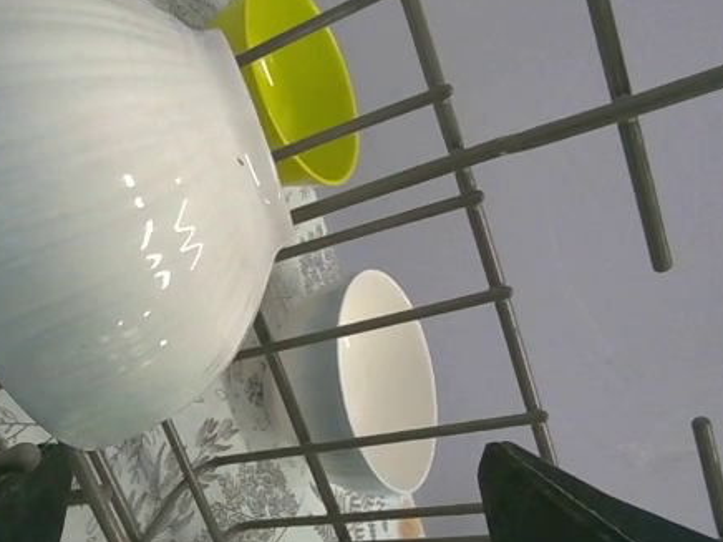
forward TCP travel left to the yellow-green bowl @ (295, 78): 31.7 centimetres
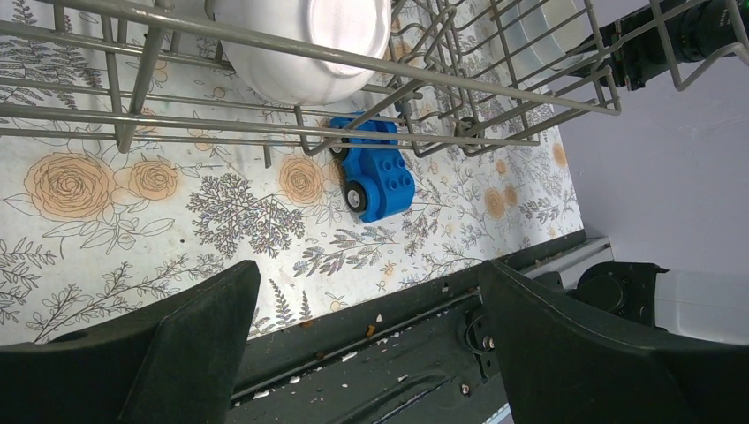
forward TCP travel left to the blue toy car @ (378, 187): 13.7 centimetres
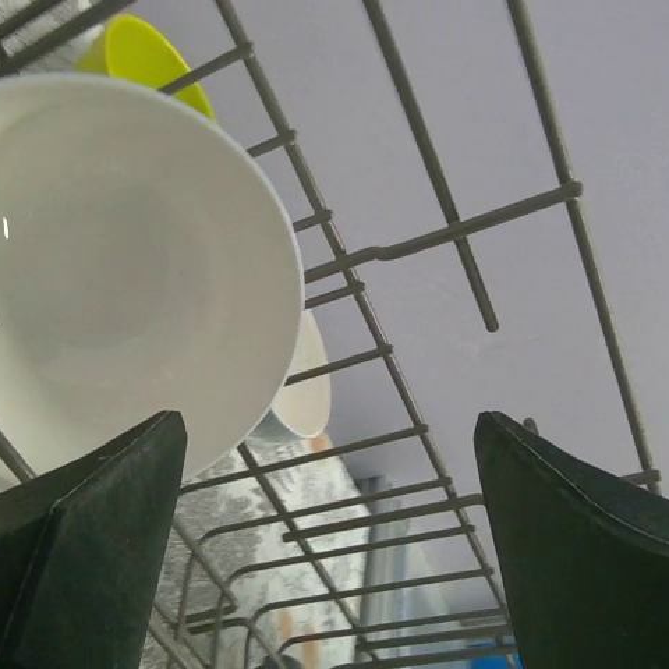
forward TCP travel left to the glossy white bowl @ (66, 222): 6.2 centimetres
